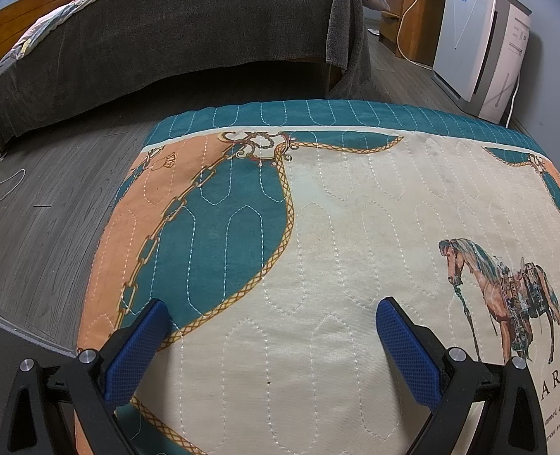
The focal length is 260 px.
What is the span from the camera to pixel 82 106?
0.652 metres

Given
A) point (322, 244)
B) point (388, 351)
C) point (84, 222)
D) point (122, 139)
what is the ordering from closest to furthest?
point (388, 351) → point (322, 244) → point (84, 222) → point (122, 139)

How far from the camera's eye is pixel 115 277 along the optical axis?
0.115 meters

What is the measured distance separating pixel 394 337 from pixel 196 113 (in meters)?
0.215

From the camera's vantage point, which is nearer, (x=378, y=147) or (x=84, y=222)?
(x=378, y=147)

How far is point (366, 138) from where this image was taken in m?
0.177

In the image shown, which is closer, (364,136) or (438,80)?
(364,136)

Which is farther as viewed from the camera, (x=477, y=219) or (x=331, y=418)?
(x=477, y=219)

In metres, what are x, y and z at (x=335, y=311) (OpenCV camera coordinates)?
(0.026, 0.039, 0.112)

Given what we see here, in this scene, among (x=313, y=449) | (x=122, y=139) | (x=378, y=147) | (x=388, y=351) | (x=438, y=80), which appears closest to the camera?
(x=313, y=449)

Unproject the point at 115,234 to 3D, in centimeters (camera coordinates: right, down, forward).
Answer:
(-10.0, 0.4, 13.1)

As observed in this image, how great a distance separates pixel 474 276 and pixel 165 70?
2.630 feet

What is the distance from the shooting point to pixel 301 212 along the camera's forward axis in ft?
0.472

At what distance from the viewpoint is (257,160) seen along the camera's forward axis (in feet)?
0.536

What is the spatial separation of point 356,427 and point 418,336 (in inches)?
1.86

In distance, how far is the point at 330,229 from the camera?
138 mm

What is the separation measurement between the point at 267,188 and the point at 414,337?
0.113 m

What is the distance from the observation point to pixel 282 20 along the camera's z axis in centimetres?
45.8

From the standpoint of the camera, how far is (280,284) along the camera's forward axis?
119mm

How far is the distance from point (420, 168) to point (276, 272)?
0.134m

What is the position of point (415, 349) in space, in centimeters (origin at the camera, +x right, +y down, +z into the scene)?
(4.9, 4.3, 7.4)

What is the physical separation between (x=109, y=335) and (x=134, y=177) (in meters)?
0.111

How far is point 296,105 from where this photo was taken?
19.8 cm
